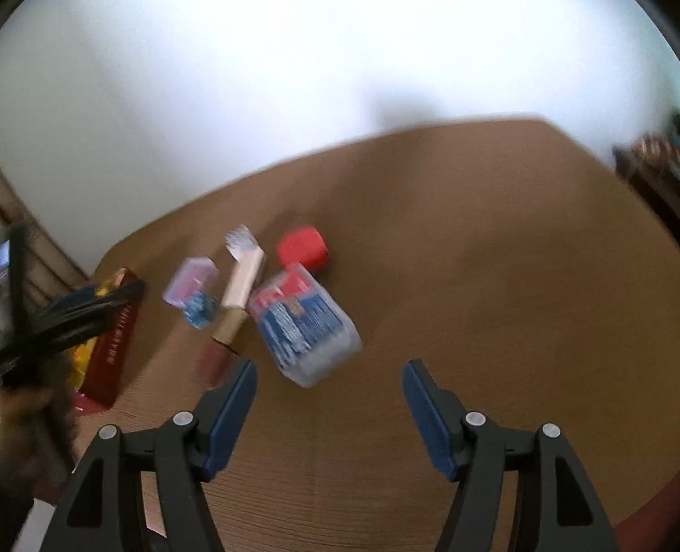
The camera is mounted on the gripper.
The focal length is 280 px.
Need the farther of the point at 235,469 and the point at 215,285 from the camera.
the point at 215,285
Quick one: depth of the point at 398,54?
roughly 37.7 centimetres
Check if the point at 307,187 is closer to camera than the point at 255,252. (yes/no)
no
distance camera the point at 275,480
roughly 17.7 centimetres
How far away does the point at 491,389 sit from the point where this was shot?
roughly 17.6 centimetres
